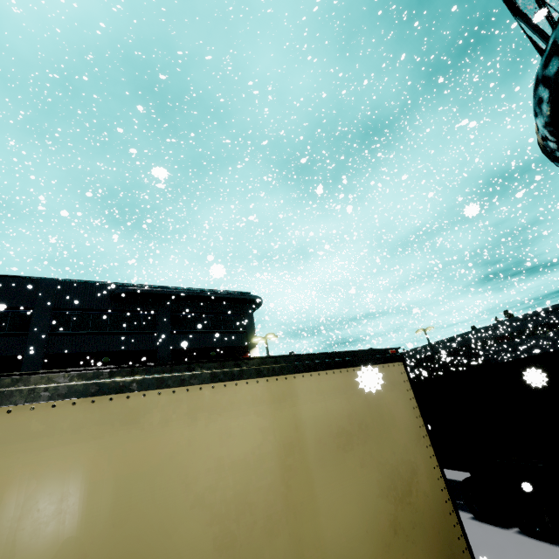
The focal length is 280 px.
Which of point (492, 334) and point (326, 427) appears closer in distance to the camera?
point (326, 427)

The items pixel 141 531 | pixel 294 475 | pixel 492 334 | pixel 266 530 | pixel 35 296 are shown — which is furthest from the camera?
pixel 492 334

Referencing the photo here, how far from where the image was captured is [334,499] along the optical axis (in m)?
2.79

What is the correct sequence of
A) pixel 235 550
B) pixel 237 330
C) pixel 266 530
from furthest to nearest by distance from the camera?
pixel 237 330, pixel 266 530, pixel 235 550

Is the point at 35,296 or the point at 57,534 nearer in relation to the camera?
the point at 57,534

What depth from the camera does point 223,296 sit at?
26094 millimetres

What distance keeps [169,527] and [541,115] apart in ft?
18.5

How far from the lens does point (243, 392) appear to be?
2.81 m

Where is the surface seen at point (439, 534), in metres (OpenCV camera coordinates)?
(1.86, 2.96, 3.24)

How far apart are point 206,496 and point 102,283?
2439 cm

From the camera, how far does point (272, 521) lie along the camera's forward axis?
2430mm

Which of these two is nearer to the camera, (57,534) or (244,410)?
(57,534)

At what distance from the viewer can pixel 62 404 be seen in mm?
2072

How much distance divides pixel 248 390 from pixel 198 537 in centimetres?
114

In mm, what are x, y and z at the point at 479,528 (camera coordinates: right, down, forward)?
(5020, 6245, 7000)

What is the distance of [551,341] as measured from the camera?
44781 millimetres

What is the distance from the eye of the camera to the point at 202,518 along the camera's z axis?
2.19 meters

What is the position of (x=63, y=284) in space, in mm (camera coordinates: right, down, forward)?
(-16278, 362, 21047)

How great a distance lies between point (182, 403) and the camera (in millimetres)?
2484

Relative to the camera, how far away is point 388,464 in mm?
3312

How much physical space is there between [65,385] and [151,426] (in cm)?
72

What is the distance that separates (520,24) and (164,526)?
17711mm

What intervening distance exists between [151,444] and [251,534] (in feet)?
3.70
